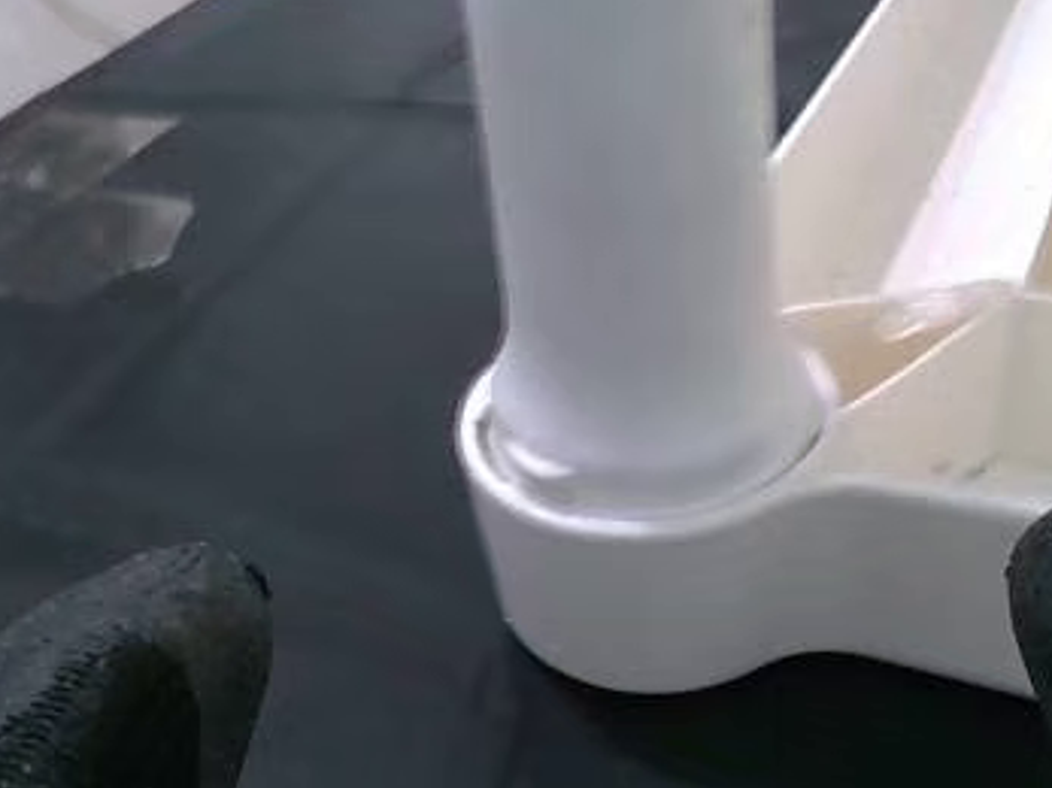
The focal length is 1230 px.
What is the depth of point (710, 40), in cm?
16.8
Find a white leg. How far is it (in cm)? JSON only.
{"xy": [650, 389], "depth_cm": 19.8}
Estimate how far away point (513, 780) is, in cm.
22.2
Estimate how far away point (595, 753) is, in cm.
22.3
